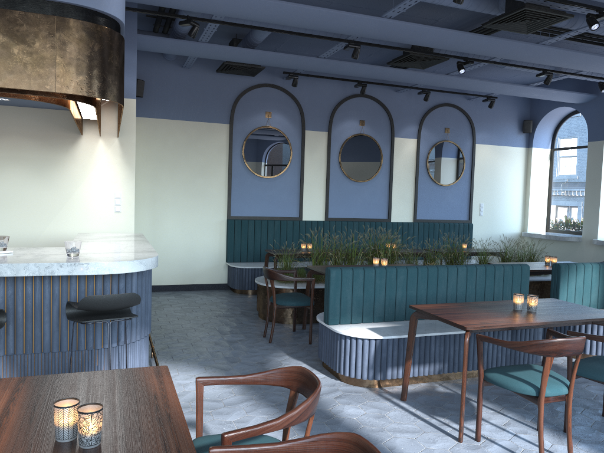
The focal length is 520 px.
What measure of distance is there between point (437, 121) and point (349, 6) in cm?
393

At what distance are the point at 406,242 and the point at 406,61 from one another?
357cm

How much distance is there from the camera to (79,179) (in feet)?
20.4

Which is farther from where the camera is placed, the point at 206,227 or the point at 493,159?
the point at 493,159

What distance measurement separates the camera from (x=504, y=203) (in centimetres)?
1041

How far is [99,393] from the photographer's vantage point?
2.09 metres

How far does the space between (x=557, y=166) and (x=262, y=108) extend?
6.09 metres

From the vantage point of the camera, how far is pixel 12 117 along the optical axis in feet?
19.5

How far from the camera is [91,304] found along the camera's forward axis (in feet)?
10.0

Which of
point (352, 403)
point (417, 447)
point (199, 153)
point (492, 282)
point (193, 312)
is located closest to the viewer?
point (417, 447)

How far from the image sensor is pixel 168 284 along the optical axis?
8.24 meters

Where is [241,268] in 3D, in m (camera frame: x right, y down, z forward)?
(-0.94, 0.65, 8.11)

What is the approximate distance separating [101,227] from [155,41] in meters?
2.40

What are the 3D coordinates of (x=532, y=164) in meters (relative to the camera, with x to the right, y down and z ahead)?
(4.60, -1.24, 10.45)

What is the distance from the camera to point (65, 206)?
20.3ft

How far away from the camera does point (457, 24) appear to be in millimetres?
6925

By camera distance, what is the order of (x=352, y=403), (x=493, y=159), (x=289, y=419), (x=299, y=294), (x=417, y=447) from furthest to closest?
(x=493, y=159) > (x=299, y=294) > (x=352, y=403) > (x=417, y=447) > (x=289, y=419)

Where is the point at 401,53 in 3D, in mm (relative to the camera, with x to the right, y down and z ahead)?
(1600, -2777, 8419)

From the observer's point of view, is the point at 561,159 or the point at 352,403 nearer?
the point at 352,403

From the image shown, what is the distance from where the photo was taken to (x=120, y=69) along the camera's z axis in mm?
3838

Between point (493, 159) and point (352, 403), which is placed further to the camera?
point (493, 159)

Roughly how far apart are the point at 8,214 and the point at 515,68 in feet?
23.2

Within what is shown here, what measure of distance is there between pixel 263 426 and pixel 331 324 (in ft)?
8.71
